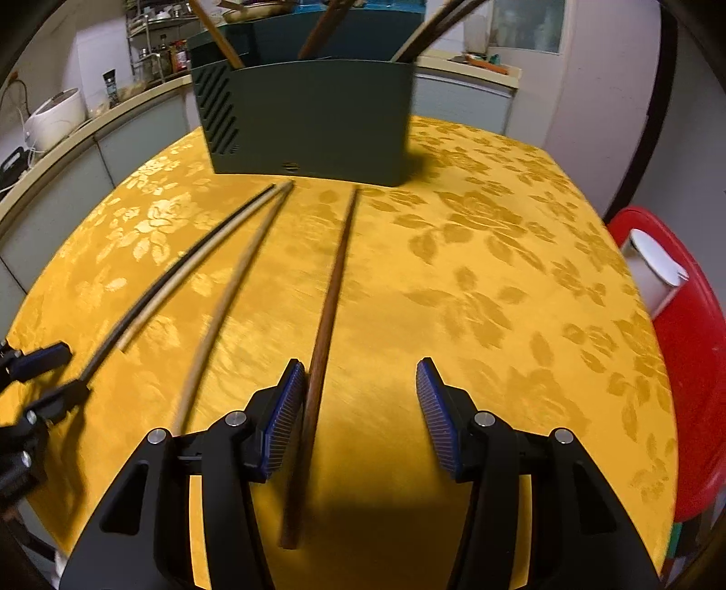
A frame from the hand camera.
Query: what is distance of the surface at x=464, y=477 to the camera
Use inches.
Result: 2.4
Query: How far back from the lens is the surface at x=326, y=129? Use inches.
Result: 8.0
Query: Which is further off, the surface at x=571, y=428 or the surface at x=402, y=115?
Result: surface at x=402, y=115
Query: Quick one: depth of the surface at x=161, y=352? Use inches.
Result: 5.1
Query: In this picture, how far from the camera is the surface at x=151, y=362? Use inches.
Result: 4.9
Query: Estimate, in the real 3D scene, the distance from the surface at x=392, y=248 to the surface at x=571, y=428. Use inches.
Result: 6.3
